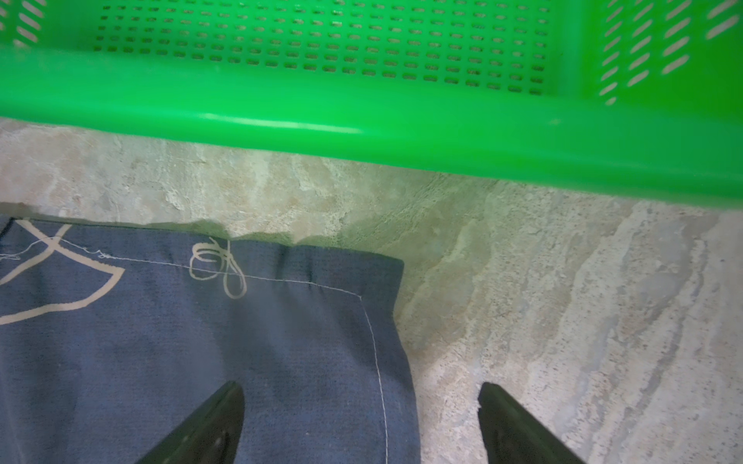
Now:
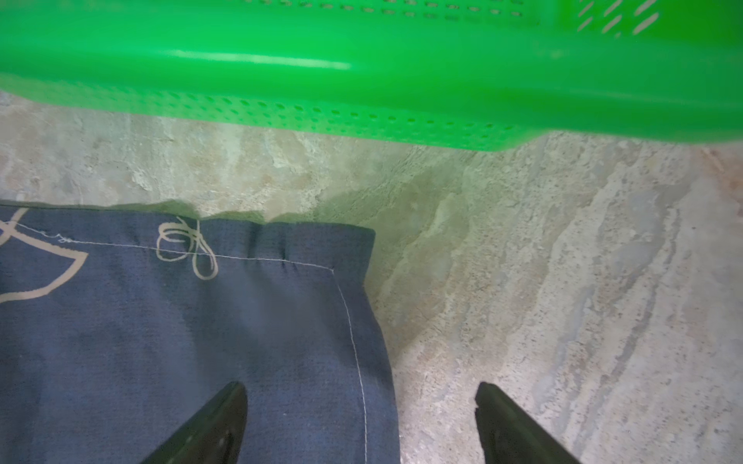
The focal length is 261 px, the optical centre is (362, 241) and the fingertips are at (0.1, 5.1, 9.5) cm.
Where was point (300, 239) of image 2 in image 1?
[328, 264]
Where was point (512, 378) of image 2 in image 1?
[532, 406]
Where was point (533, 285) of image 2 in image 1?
[555, 314]
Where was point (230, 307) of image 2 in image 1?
[258, 327]
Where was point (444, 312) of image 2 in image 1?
[464, 337]
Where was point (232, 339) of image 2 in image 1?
[259, 358]
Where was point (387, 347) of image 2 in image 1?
[408, 370]
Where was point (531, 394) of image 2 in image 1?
[553, 423]
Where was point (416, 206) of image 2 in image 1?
[438, 231]
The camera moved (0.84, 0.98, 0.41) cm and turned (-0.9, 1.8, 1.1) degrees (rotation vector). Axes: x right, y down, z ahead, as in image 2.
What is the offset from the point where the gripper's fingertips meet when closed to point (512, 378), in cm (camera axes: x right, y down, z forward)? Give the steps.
Same point in image 1: (532, 406)
Lens distortion: small, but non-square pixels can throw off triangulation
Depth ≈ 13.4 cm
Right of the camera ≈ 7.7 cm
Down from the camera ≈ 6.6 cm
From the fingertips = (right, down, depth) − fingertips = (7.7, 6.6, 13.4) − (0.1, 5.1, 9.5) = (7.6, 1.5, 3.9) cm
Between the fingers? no
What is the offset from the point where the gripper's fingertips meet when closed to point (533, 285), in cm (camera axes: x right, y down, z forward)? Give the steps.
Same point in image 1: (555, 314)
Lens distortion: small, but non-square pixels can throw off triangulation
Depth ≈ 13.8 cm
Right of the camera = (x − centre x) × depth ÷ focal length = (533 − 362) × 13.8 ÷ 261 = 9.0 cm
Down from the camera = (y − centre y) × depth ÷ focal length = (285 − 241) × 13.8 ÷ 261 = 2.3 cm
From the fingertips = (right, down, depth) − fingertips = (9.0, 2.3, 13.8) − (0.1, 5.1, 9.5) = (8.9, -2.8, 4.3) cm
Between the fingers? no
